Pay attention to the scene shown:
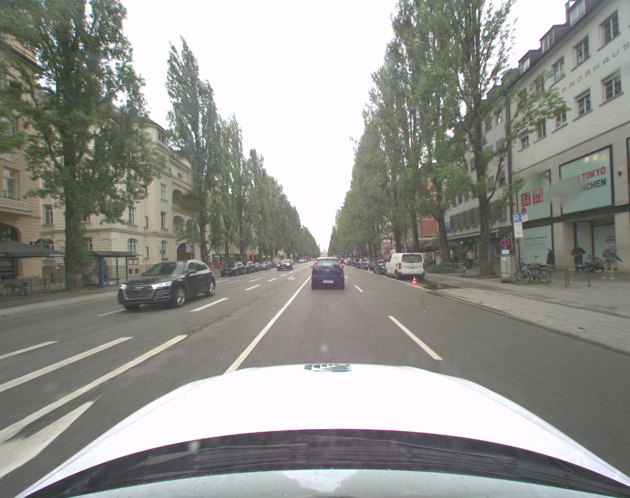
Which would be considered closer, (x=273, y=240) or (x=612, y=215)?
(x=612, y=215)

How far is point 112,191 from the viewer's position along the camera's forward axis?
66.7 ft

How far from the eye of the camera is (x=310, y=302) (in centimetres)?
987

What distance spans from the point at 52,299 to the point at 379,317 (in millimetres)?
15875

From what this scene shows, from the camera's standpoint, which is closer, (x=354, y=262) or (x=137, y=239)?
(x=137, y=239)

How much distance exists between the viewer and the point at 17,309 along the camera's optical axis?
10839 mm

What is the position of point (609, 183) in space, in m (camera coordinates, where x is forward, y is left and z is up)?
(16.79, -17.78, 3.90)

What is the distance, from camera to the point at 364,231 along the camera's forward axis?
60833 millimetres

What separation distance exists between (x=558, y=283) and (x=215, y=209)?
116ft

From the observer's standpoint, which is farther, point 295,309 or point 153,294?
point 153,294

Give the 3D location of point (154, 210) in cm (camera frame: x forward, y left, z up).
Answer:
(3812, 2089, 484)

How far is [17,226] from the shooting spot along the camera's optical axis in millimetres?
22631

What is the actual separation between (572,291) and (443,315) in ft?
22.0

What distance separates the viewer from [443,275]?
69.1 feet

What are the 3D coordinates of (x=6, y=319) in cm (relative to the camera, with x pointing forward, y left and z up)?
(939, 984, -223)

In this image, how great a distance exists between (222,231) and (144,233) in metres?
9.52

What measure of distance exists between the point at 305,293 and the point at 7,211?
23779 mm

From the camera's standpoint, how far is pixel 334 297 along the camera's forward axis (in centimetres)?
1099

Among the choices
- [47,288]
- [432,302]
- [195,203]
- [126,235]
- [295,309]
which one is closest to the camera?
[295,309]

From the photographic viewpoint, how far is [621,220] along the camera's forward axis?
52.9 feet

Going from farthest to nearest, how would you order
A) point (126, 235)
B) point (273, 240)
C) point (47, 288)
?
1. point (273, 240)
2. point (126, 235)
3. point (47, 288)

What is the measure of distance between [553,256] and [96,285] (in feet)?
108

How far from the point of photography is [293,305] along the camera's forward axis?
9349 mm
